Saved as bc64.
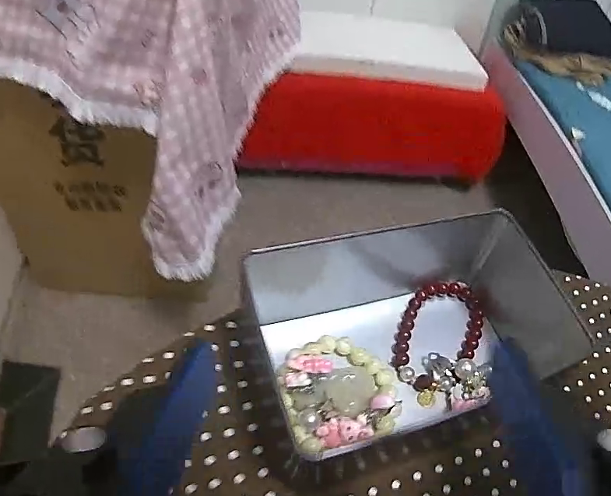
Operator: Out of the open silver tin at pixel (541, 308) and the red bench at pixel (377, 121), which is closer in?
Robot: open silver tin
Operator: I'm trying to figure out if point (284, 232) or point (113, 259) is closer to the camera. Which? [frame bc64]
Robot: point (113, 259)
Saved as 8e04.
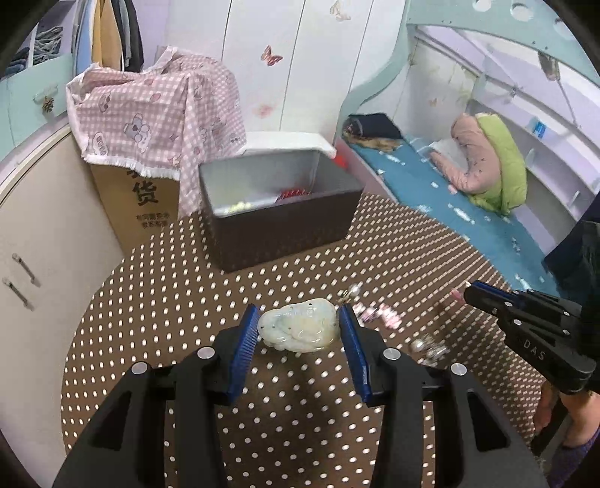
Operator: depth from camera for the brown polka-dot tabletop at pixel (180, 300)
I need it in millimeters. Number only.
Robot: 179
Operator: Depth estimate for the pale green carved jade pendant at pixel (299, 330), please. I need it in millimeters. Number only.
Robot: 116
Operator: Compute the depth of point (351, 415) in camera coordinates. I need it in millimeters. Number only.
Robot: 136
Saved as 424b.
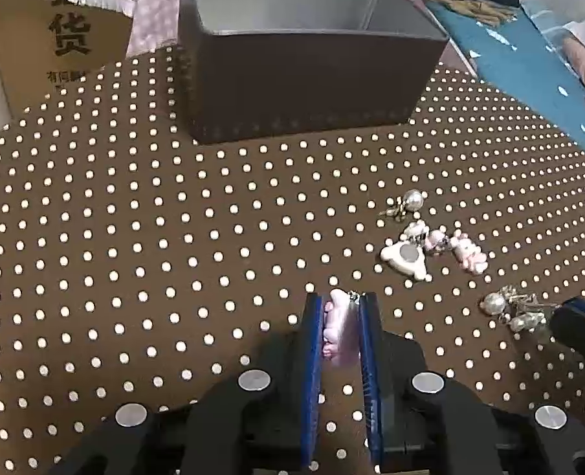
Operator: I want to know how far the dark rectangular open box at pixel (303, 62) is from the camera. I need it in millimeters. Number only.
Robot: 182
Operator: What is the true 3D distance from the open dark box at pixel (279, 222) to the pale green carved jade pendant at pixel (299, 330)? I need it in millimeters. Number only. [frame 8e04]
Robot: 100
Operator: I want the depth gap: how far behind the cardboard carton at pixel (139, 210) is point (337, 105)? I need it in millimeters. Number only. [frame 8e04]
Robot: 555
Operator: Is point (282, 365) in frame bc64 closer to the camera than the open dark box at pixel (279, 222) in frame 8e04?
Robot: nope
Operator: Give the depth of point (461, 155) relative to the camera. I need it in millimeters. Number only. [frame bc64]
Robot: 1300
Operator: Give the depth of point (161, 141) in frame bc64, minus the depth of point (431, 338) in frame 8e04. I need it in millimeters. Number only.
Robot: 417
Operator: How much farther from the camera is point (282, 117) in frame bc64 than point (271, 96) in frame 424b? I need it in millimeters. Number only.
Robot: 978
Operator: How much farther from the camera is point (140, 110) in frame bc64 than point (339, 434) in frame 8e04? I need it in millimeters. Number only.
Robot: 485
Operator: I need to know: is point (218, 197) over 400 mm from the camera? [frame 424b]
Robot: nope
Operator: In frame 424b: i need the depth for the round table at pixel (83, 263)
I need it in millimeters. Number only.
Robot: 160
